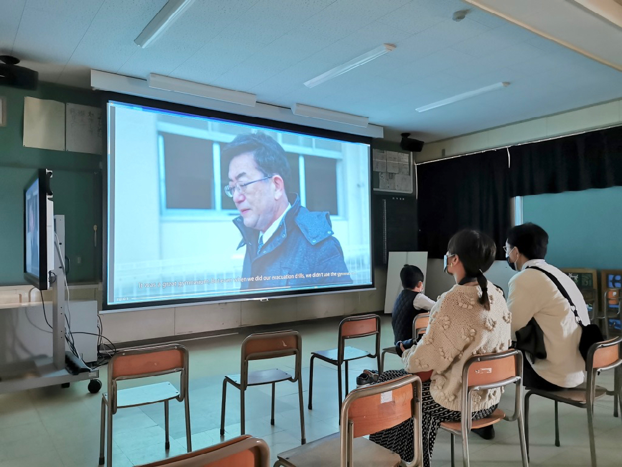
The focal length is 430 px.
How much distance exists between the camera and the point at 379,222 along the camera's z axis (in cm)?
714

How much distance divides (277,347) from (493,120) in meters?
5.20

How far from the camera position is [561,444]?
253 centimetres

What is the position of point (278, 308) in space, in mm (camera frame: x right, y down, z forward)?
(-458, 1051, 6090)

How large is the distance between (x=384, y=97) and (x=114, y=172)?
125 inches

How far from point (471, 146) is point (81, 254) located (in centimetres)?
574

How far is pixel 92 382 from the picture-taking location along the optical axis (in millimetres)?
3504

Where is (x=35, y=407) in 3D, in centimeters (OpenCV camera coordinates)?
(-204, 129, 322)

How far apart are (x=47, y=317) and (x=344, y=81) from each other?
12.2ft

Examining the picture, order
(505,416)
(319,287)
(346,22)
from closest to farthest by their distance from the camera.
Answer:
(505,416) → (346,22) → (319,287)

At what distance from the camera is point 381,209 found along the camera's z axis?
7.17 m

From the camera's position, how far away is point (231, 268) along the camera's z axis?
16.7ft

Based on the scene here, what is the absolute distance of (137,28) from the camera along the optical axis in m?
3.49

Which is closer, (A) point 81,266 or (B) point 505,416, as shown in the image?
(B) point 505,416

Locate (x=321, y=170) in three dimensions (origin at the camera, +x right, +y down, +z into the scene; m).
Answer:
(0.14, -0.86, 5.95)

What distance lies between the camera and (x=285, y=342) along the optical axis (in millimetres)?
2492

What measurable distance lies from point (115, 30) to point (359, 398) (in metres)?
3.49

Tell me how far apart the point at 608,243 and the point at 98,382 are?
5816mm

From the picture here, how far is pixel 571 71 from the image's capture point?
440 cm

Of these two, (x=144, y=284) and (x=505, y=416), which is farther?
(x=144, y=284)

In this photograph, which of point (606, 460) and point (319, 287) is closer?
point (606, 460)

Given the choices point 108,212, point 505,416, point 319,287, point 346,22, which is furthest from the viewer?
point 319,287

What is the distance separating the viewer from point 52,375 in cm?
331
